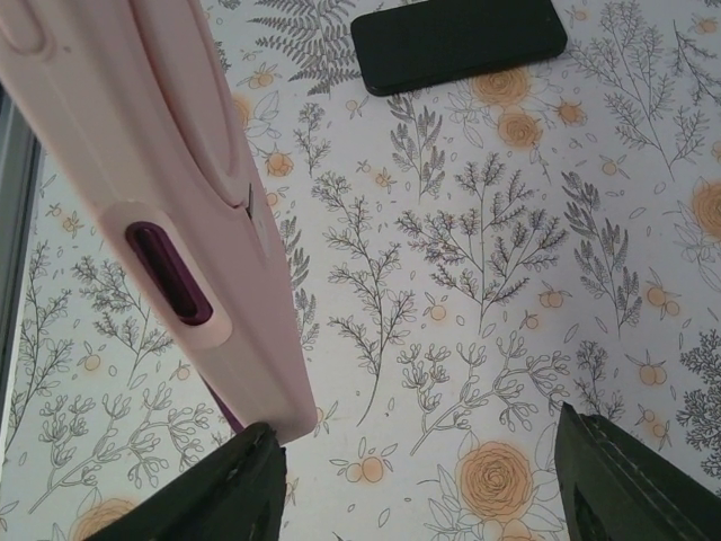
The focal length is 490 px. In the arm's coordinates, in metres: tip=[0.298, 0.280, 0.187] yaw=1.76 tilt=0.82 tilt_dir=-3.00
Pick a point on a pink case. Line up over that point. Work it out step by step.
Pink case: pixel (104, 64)
Spot straight below the gripper: (418, 458)
Gap right in the picture ~ -0.038 m
Gap up in the picture ~ 0.039 m
Picture right, in the arm's axes = (cos(yaw), sin(yaw)) = (cos(1.76), sin(1.76)) = (-0.188, 0.982)
Picture up, in the arm's axes = (-sin(yaw), cos(yaw)) = (-0.982, -0.188)
Move = gap right * picture right + gap up * picture up = -0.038 * (-0.188, 0.982) + 0.039 * (-0.982, -0.188) = (-0.031, -0.045) m
Target = tip + move = (0.298, 0.280) + (-0.031, -0.045) = (0.267, 0.235) m
Length of the move = sqrt((-0.031)**2 + (-0.045)**2) = 0.055 m
Lined up already (within 0.02 m)? 0.055 >= 0.02, so no
